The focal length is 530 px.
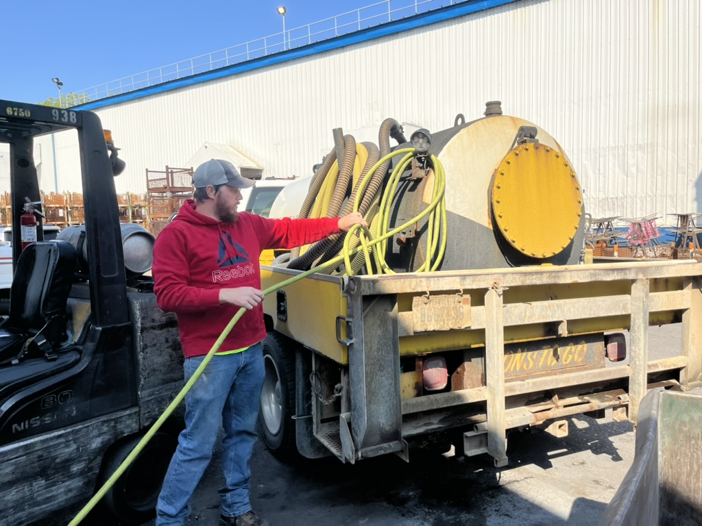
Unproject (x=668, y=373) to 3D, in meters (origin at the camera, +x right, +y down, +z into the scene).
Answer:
(2.05, 0.72, 3.40)

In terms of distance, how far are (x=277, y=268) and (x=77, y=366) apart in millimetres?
1514

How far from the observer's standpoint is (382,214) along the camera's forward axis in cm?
321

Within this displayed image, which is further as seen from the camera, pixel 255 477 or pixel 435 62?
pixel 435 62

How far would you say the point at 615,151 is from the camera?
1513cm

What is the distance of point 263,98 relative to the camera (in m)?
23.3

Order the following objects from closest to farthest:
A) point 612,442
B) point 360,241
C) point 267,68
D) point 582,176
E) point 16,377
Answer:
point 16,377, point 360,241, point 612,442, point 582,176, point 267,68

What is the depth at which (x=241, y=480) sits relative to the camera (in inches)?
110

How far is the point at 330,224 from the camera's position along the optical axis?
3207mm

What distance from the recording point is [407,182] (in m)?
3.50

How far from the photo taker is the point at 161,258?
2.43 meters

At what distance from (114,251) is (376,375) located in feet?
4.93

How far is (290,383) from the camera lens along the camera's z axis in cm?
348

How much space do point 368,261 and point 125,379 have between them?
1472mm

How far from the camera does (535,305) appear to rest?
283cm

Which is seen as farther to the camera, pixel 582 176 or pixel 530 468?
pixel 582 176

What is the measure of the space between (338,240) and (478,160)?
3.43 feet

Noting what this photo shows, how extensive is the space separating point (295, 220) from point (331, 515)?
173 centimetres

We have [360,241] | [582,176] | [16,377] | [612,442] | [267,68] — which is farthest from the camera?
[267,68]

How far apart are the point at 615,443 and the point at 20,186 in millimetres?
4513

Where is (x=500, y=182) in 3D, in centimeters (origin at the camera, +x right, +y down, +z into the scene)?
(93, -50, 326)

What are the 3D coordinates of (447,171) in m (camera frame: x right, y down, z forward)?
(0.60, -0.57, 3.30)

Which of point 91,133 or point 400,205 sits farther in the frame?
point 400,205
